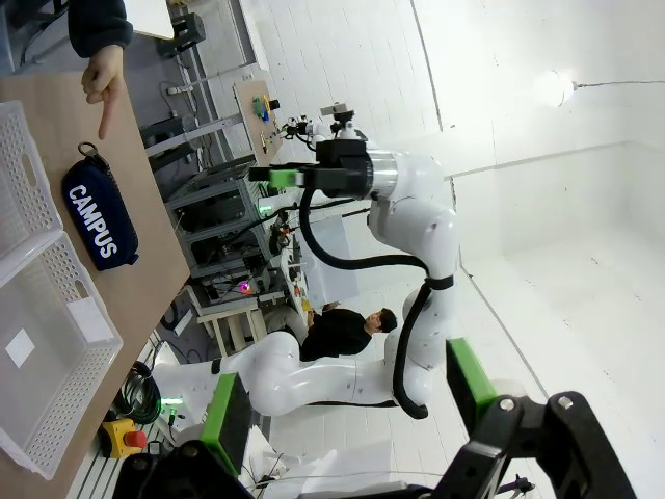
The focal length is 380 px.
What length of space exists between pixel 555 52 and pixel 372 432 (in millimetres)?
4059

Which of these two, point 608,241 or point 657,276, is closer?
point 657,276

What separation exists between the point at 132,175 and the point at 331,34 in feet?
10.322

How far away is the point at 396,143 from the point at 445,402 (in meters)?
2.473

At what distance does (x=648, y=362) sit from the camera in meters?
2.054

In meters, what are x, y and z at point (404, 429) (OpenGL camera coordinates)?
(0.493, -1.210, -2.407)

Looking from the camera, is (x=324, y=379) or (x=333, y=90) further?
(x=333, y=90)

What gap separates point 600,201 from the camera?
12.335 ft

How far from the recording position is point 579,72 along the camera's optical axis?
316.8cm

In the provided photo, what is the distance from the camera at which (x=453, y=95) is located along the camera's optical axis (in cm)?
341.9

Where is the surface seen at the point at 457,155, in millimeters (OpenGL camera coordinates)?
(1280, 1037, -3672)

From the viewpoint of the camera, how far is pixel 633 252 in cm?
324.8

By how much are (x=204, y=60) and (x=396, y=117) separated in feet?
6.708

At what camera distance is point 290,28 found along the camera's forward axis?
320.1cm

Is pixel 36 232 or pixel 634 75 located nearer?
pixel 36 232

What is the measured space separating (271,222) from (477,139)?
238.6 cm

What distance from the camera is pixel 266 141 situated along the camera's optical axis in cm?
237.1

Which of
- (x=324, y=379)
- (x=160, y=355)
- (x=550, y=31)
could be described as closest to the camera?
(x=324, y=379)

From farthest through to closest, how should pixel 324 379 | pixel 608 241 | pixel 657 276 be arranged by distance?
pixel 608 241, pixel 657 276, pixel 324 379

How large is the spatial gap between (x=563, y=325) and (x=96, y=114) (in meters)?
3.424

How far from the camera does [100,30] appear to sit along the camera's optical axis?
0.441 metres

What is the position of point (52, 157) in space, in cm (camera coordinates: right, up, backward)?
(-50.1, 17.5, -52.3)

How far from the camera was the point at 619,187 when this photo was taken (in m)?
3.672
